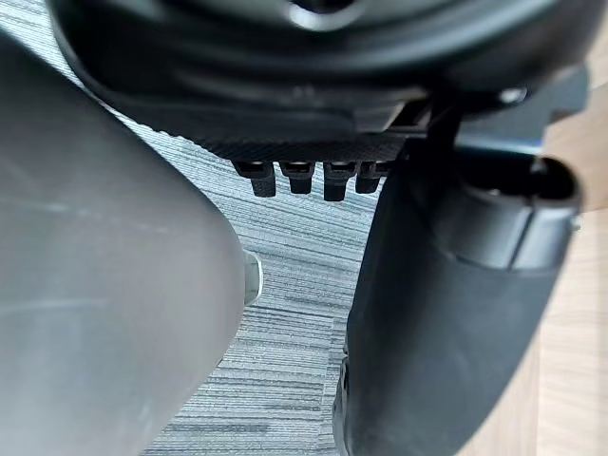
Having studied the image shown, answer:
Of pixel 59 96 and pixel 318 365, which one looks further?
pixel 318 365

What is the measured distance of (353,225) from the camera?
0.593 meters

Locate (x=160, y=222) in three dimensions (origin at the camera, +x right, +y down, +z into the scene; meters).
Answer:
(-0.038, -0.005, 0.069)

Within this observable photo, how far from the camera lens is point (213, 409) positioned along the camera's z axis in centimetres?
45.9

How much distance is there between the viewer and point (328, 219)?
0.573m

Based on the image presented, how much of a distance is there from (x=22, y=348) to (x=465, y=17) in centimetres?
7.8

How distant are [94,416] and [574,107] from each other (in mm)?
100

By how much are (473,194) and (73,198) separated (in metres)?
0.068

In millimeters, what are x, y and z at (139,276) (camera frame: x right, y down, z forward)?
(-39, 8, 62)

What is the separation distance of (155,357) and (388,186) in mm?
65

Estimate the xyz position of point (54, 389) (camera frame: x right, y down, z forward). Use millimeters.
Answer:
(-43, 24, 46)

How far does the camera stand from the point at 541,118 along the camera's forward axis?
0.046 m

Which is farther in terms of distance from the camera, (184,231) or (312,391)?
(312,391)

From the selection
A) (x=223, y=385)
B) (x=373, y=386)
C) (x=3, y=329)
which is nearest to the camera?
(x=3, y=329)

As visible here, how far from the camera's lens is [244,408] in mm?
476

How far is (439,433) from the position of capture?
6.1 centimetres

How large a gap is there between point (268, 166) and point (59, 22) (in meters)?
0.068

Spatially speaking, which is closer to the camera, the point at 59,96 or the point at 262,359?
the point at 59,96

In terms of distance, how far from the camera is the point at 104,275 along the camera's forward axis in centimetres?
5.5

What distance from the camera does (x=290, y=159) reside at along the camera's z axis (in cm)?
8.4

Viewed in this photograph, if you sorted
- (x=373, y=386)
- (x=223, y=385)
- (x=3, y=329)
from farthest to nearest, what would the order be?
(x=223, y=385) > (x=373, y=386) > (x=3, y=329)

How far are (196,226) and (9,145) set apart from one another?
0.139 ft

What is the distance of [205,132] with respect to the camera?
2.44 inches
